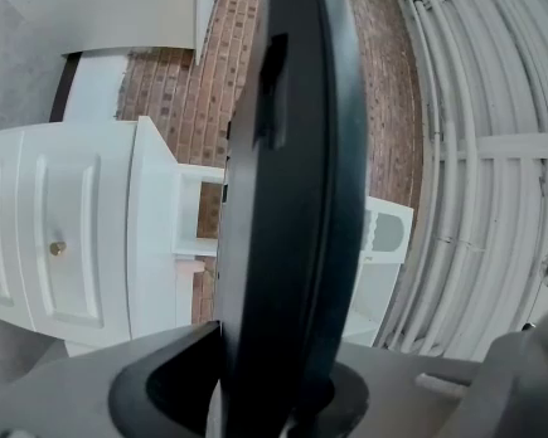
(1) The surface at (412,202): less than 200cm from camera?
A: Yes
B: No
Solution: A
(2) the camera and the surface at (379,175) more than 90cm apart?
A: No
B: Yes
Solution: B
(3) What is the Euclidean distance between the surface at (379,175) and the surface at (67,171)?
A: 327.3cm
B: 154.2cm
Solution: B
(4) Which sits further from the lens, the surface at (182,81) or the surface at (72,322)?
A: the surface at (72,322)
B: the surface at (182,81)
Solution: B
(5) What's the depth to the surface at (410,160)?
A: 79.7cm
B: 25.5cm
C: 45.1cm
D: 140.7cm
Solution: D
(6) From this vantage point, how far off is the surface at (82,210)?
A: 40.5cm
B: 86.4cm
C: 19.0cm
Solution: C
